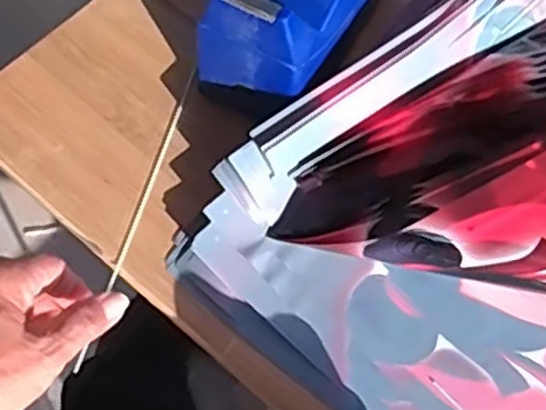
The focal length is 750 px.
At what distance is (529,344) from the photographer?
417 mm

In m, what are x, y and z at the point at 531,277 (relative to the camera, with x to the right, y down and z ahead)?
(0.135, 0.038, 0.388)

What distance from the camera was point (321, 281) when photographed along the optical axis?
42.7 cm

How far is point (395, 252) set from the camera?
0.394 meters

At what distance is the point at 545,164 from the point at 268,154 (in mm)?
151

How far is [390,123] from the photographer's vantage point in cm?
43.7

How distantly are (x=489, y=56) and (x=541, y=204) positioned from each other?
107 millimetres

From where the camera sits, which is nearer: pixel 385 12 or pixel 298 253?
pixel 298 253

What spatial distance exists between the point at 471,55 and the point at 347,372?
0.203m

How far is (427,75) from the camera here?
0.443 m

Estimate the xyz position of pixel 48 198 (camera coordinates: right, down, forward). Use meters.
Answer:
(-0.131, -0.004, 0.443)

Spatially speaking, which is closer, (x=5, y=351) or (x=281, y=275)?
(x=5, y=351)

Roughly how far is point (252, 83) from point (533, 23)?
7.17 inches

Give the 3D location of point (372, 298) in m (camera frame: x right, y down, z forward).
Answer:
(0.056, 0.053, 0.425)

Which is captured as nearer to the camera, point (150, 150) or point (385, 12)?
point (150, 150)

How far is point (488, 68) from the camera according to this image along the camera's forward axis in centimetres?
44.7

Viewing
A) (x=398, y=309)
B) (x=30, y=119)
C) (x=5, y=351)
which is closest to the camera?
(x=5, y=351)

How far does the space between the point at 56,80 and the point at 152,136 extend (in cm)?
7.7

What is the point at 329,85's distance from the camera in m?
0.426

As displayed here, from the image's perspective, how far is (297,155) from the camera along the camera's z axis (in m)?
0.424

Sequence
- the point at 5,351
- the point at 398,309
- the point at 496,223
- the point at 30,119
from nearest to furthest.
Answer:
the point at 5,351 < the point at 496,223 < the point at 398,309 < the point at 30,119

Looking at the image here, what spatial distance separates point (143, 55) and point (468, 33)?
0.675ft

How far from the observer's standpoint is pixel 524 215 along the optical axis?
388mm
